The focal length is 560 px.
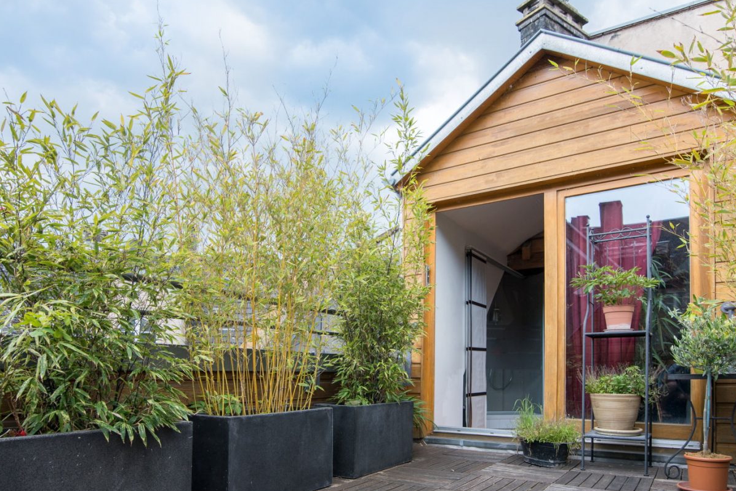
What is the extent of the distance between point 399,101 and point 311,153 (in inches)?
44.8

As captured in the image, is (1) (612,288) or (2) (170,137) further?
(1) (612,288)

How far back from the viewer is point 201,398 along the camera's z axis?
3090 millimetres

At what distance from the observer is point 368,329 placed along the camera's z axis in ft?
12.3

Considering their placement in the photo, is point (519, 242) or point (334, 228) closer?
point (334, 228)

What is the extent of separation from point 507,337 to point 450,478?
380cm

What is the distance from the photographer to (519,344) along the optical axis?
706 centimetres

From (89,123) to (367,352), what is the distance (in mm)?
2270

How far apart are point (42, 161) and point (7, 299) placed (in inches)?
19.9

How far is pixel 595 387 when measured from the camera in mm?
3833

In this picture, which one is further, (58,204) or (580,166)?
(580,166)

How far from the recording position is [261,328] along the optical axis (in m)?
2.92

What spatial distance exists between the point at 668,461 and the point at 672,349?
0.84m

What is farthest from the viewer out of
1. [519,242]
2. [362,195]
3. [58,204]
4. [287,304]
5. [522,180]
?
[519,242]

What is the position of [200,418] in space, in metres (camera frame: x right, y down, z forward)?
(-0.79, 0.81, 2.61)

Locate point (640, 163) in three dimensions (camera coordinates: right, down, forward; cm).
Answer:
(191, -57, 398)

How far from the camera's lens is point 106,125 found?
6.93ft

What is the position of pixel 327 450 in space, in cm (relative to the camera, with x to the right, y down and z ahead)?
(-23, 114, 309)

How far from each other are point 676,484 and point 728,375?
0.68 meters

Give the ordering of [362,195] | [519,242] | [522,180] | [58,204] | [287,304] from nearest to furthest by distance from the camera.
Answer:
1. [58,204]
2. [287,304]
3. [362,195]
4. [522,180]
5. [519,242]

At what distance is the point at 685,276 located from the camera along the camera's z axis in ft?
12.7

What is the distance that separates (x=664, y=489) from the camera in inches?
119

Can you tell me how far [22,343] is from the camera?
181cm
